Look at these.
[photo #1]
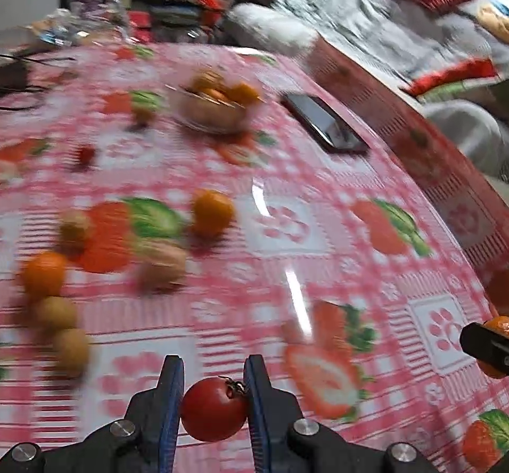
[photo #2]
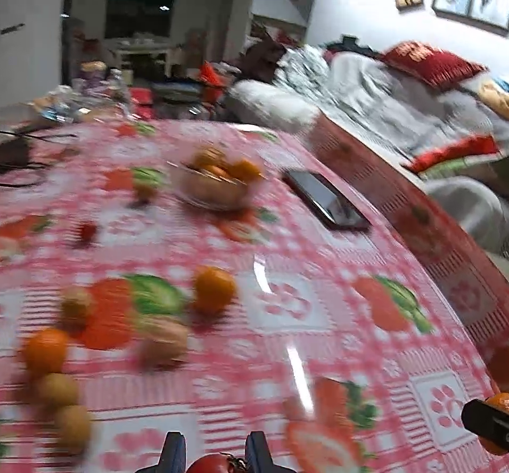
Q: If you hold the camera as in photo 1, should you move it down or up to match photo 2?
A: Up
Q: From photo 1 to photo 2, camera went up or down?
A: Up
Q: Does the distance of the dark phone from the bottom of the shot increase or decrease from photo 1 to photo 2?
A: Decrease
